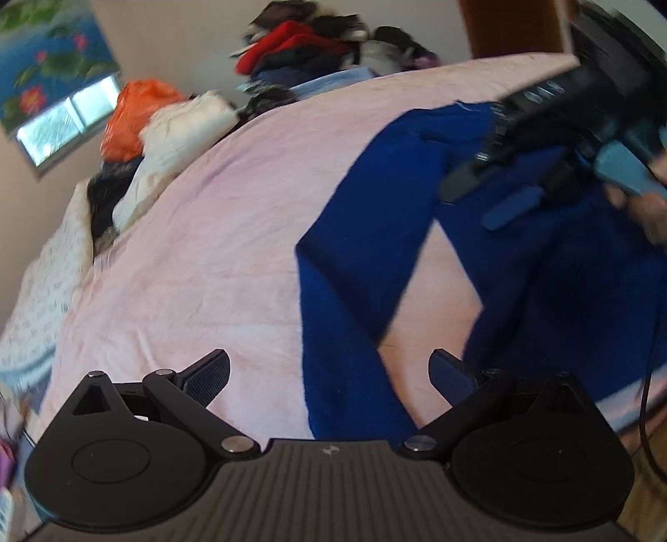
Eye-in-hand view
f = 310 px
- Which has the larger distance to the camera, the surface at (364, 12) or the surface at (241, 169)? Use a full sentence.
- Between the surface at (241, 169) and the surface at (364, 12), the one that lies farther from the camera is the surface at (364, 12).
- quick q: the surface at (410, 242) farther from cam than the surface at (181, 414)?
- yes
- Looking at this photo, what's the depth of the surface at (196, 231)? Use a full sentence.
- The surface at (196, 231) lies at roughly 17.2 in from the camera.
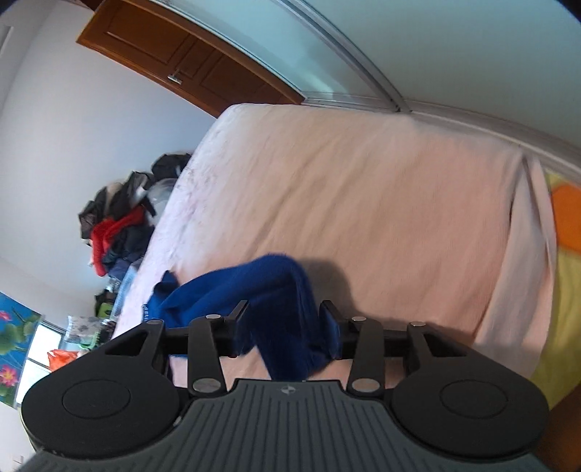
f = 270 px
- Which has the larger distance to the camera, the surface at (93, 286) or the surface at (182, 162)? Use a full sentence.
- Between the surface at (182, 162) and the surface at (93, 286), the one that lies farther from the camera is the surface at (93, 286).
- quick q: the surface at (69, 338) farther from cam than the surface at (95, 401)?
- yes
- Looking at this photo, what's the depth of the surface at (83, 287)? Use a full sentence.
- The surface at (83, 287) lies at roughly 99.1 in from the camera.
